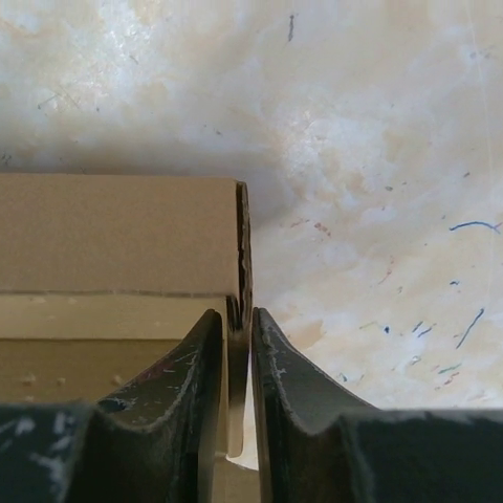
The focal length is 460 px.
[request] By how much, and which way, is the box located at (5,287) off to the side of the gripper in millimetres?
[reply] left by 58 mm
